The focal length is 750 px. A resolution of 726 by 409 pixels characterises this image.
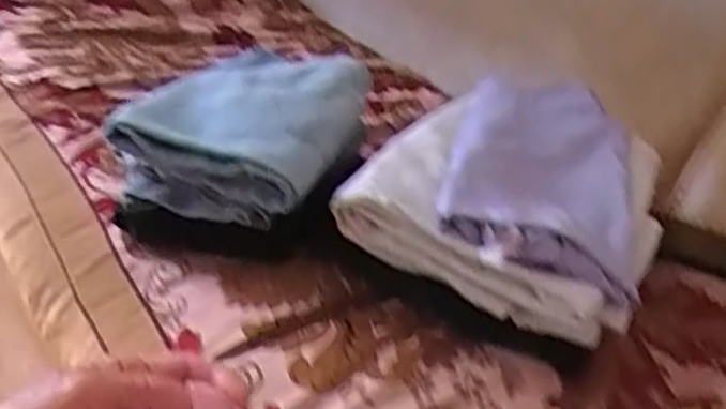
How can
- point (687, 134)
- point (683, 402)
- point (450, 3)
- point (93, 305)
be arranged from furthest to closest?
point (450, 3), point (687, 134), point (93, 305), point (683, 402)

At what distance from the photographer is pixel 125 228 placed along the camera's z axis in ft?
2.144

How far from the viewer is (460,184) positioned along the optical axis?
0.589m

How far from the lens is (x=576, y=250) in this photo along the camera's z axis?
0.544 meters

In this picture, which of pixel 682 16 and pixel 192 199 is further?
pixel 682 16

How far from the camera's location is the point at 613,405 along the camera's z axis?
531 mm

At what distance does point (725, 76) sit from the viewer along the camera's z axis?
839 millimetres

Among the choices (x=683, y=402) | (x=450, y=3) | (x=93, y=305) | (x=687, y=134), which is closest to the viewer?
(x=683, y=402)

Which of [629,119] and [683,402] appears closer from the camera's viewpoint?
[683,402]

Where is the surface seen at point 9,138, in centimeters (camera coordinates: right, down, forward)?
(-40.1, -7.5, 84.7)

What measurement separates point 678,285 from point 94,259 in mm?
521

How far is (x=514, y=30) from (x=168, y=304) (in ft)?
2.843

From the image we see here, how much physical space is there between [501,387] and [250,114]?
34.5 cm

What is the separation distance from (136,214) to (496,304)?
0.310 meters

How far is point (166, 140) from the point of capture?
600 mm

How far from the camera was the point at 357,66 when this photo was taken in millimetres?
774

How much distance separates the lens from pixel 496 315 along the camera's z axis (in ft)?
1.873

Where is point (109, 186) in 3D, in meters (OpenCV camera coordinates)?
(-0.253, -0.018, 0.745)

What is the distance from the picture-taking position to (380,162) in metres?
0.632

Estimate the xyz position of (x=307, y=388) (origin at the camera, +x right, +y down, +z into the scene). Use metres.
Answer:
(-0.038, 0.125, 0.510)

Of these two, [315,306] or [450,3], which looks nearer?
[315,306]

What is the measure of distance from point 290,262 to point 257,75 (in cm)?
25.1

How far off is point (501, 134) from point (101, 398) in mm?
450
